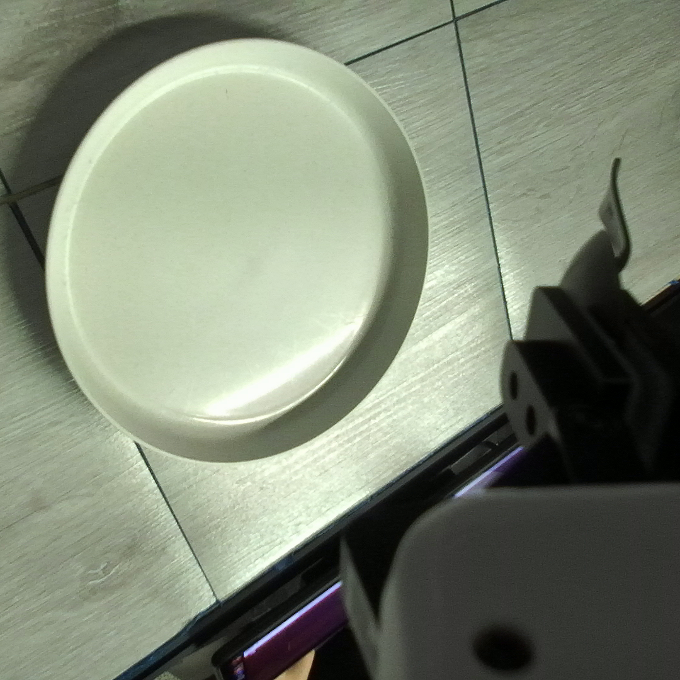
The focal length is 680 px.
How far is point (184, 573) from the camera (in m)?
0.461
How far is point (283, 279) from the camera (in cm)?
43.9
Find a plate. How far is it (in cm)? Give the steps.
Pixel: (225, 252)
Edges: (174, 455), (300, 46)
Size in pixels = sqrt((300 - 174)^2 + (455 - 46)^2) = 428 px
Physical size ≈ 25.1 cm
Distance = focal length * physical size / size in pixels = 680 * 25.1 / 428 = 39.9 cm
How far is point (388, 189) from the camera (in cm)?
45.9
